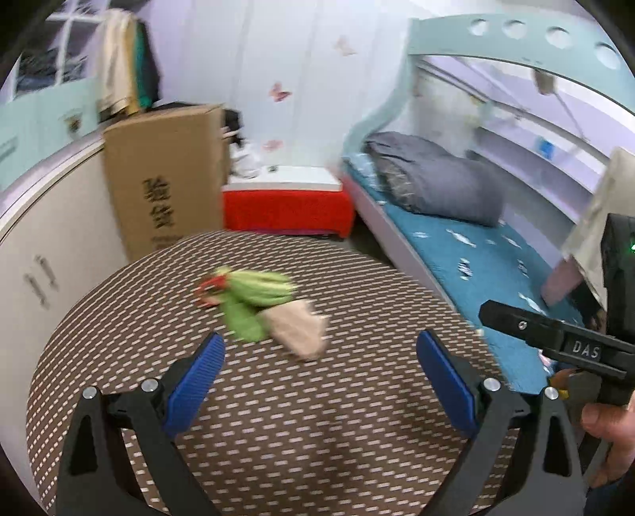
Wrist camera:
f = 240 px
Depth to the spot at pixel <405, 193>, please.
From the lens, the spot at pixel <405, 193> is about 1.107 metres away.
Where along the depth axis is the round patterned table seen at <357, 429>, counting from the camera?
The distance between the lens and the round patterned table seen at <357, 429> is 0.171 metres.
Determine whether the beige scrap seen at <298, 326> is positioned at a distance of less than 0.16 metres from the camera. (yes/no)
No.
How far is the green wrapper seen at <254, 298> from where the picture was taken?
The green wrapper seen at <254, 298> sits 0.229 metres from the camera.
Please report the distance between the lens and the spot at pixel <400, 86>.
In this image, the depth of the spot at pixel <400, 86> is roughly 1.248 metres.
